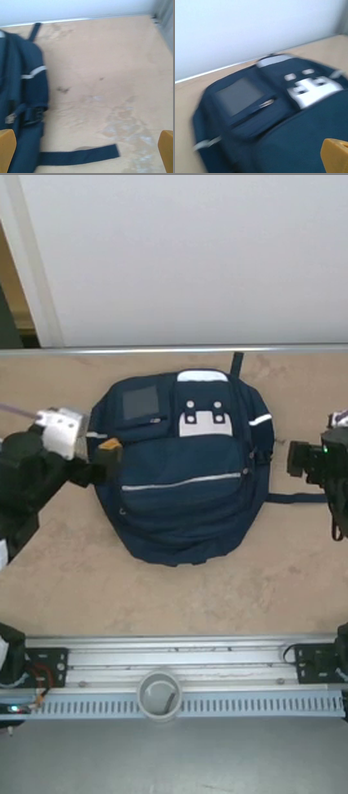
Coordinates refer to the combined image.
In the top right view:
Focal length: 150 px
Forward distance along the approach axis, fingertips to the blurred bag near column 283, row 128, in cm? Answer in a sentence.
Depth-wise, along the approach, the blurred bag near column 283, row 128 lies in front of the fingers by 13.0 cm.

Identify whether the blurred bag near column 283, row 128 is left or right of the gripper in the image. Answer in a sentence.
To bring the tool in line with the blurred bag near column 283, row 128, nudge it right.

